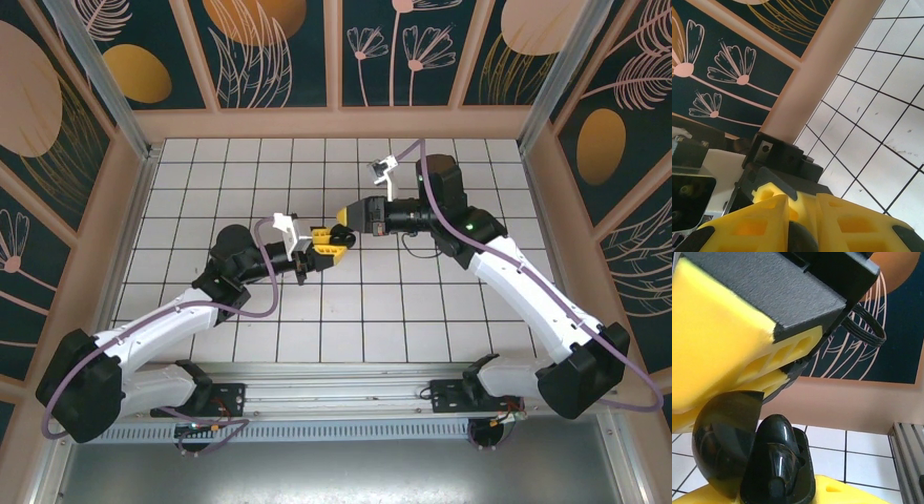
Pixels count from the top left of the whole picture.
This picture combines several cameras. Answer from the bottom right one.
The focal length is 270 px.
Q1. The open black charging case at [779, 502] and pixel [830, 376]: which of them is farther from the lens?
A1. Pixel [830, 376].

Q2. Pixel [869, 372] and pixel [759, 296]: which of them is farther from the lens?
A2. Pixel [869, 372].

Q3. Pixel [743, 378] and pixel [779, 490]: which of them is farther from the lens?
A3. Pixel [743, 378].

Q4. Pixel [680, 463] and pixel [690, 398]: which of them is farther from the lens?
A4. Pixel [680, 463].

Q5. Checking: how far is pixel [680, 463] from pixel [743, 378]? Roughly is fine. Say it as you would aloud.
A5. Fifty-three centimetres.

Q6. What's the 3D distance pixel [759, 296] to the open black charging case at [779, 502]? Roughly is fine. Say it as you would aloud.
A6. Six centimetres.

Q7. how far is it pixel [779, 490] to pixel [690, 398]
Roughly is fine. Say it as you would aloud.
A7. Three centimetres.

